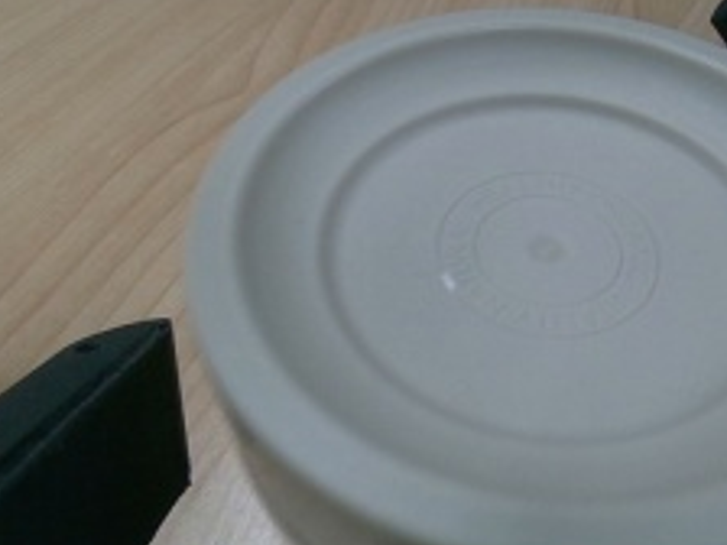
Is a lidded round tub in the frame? Yes
